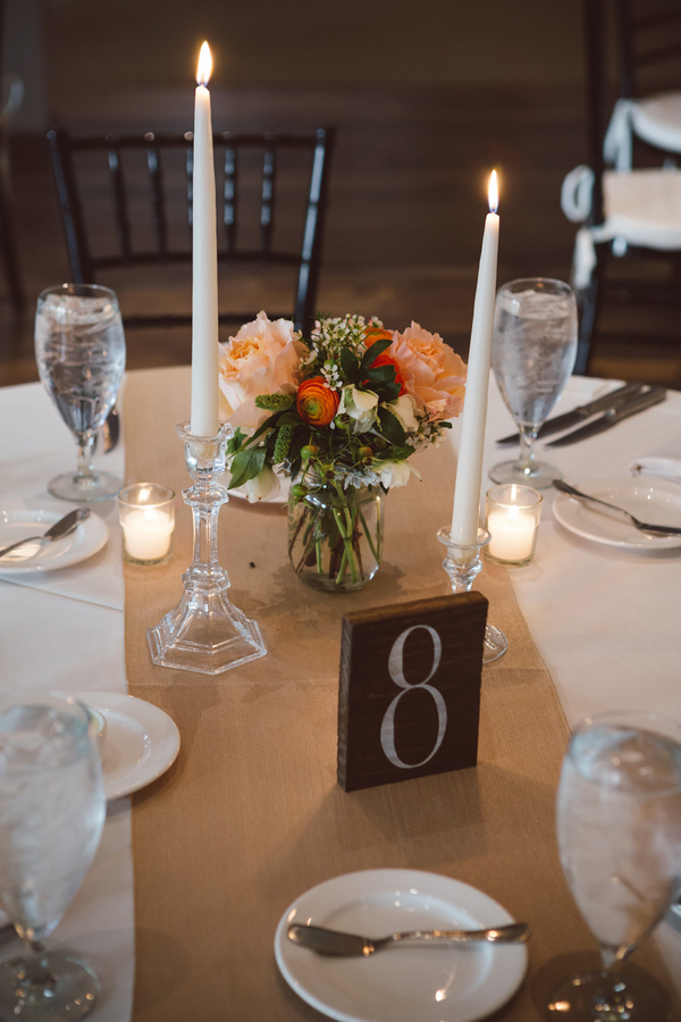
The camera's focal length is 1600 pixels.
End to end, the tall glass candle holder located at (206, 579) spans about 0.6 feet.
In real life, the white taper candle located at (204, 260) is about 0.9 feet long.
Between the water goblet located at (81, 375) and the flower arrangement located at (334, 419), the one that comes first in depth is the flower arrangement.
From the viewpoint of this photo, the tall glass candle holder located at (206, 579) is 4.2 feet away.
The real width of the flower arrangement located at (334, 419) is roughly 0.7 feet.
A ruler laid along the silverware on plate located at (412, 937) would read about 0.5 feet.
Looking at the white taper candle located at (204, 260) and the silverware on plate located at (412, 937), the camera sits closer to the silverware on plate.
